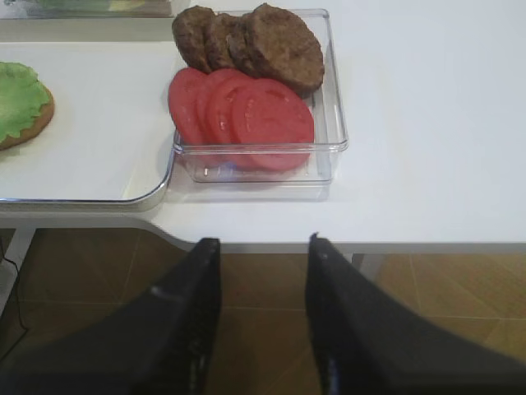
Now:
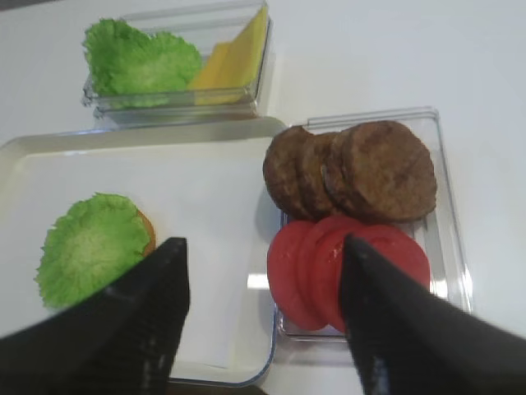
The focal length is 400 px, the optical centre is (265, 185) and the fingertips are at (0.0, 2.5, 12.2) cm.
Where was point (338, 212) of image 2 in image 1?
[239, 71]
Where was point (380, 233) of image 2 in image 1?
[275, 87]
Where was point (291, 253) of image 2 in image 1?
[192, 90]
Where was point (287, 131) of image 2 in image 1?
[198, 6]
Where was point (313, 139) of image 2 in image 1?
[221, 15]
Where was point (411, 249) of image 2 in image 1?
[300, 108]
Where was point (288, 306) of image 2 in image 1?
[186, 126]
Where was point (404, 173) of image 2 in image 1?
[298, 53]
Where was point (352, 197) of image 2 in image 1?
[252, 55]
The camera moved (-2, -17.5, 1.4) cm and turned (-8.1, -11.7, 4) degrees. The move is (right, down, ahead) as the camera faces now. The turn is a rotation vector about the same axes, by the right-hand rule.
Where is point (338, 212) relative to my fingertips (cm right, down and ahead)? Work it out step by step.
Match in image 1: (239, 71)
Lens distortion: small
With the camera's turn undone = (239, 71) rotated by (8.1, 11.7, -4) degrees = (311, 5)
Disparity in y = 5 - 212 = -207 px
Pixels from centre = 5 - 185 = -180 px
Depth = (focal length * move down - pixels from centre * move ahead) / disparity = (400 * (-17.5) - (-180) * 1.4) / (-207) = (-7000 - (-252)) / (-207) = -6748 / (-207) = 32.6 cm
Right of the camera = (x - centre x) * depth / focal length = (338 - 265) * 32.6 / 400 = 5.9 cm
Down from the camera = (y - centre y) * depth / focal length = (212 - 185) * 32.6 / 400 = 2.2 cm
Offset = (right, down, depth) - fingertips = (5.9, 2.2, 32.6) - (0.0, 2.5, 12.2) = (5.9, -0.3, 20.4) cm
Is that point where the fingertips would close? no
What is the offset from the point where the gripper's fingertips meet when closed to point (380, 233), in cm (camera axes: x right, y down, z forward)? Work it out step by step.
Match in image 1: (275, 87)
Lens distortion: small
With the camera's turn undone = (275, 87) rotated by (8.1, 11.7, -4) degrees = (351, 17)
Disparity in y = 17 - 233 = -216 px
Pixels from centre = 17 - 185 = -168 px
Depth = (focal length * move down - pixels from centre * move ahead) / disparity = (400 * (-17.5) - (-168) * 1.4) / (-216) = (-7000 - (-235.2)) / (-216) = -6764.8 / (-216) = 31.3 cm
Right of the camera = (x - centre x) * depth / focal length = (380 - 265) * 31.3 / 400 = 9.0 cm
Down from the camera = (y - centre y) * depth / focal length = (233 - 185) * 31.3 / 400 = 3.8 cm
Offset = (right, down, depth) - fingertips = (9.0, 3.8, 31.3) - (0.0, 2.5, 12.2) = (9.0, 1.3, 19.1) cm
Is that point where the fingertips would close? no
